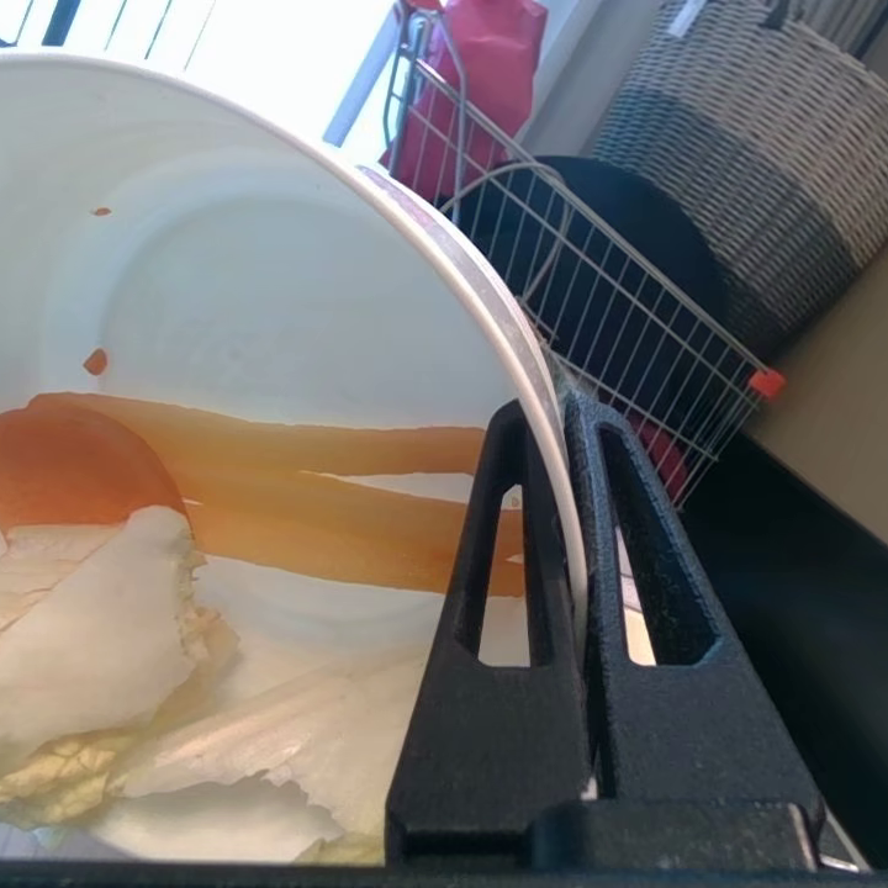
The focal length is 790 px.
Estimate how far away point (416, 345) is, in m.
0.139
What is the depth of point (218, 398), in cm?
14.9
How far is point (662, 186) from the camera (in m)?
0.935
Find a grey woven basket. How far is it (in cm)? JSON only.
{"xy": [764, 127], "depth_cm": 88.1}
